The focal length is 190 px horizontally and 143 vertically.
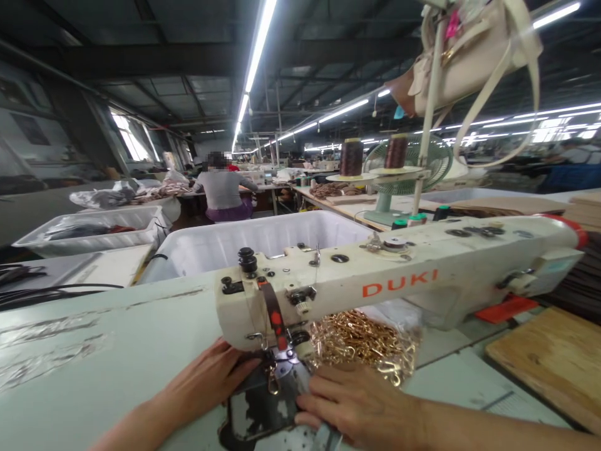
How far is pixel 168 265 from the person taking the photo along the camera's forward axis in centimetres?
74.6

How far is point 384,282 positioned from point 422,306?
0.189 metres

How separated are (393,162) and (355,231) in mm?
640

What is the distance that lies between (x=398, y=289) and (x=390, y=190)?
83.9 centimetres

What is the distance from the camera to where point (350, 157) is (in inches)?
18.27

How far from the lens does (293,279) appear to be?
201 mm

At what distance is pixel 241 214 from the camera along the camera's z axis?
1.871 meters

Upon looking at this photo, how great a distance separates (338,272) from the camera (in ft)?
0.713

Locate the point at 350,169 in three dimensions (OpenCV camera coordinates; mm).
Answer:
(118, -182, 479)

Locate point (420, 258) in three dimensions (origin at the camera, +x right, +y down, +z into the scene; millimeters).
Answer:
(143, 52, 244)

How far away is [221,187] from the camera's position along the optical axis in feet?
5.212

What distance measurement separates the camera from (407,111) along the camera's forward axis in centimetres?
54.6

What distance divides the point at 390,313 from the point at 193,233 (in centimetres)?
105.8

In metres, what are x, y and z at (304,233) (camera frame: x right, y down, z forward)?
(0.018, 0.069, 1.322)

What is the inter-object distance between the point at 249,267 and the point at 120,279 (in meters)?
0.638

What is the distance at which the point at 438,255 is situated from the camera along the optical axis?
252mm

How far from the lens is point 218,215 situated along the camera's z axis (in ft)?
5.748
